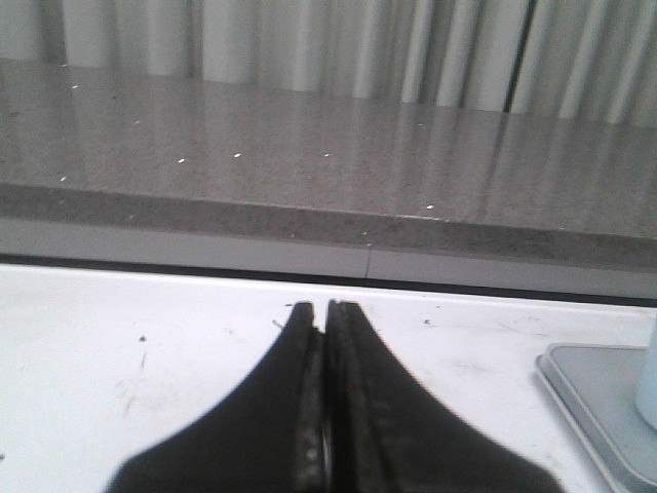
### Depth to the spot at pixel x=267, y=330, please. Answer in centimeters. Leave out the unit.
49.1

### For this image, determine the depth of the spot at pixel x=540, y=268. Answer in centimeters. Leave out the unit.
58.6

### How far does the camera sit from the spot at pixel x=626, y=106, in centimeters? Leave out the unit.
119.1

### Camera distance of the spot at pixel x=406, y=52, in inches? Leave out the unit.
43.7

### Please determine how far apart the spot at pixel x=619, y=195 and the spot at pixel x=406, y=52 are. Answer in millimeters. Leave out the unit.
586

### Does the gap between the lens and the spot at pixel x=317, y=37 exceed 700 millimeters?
Yep.

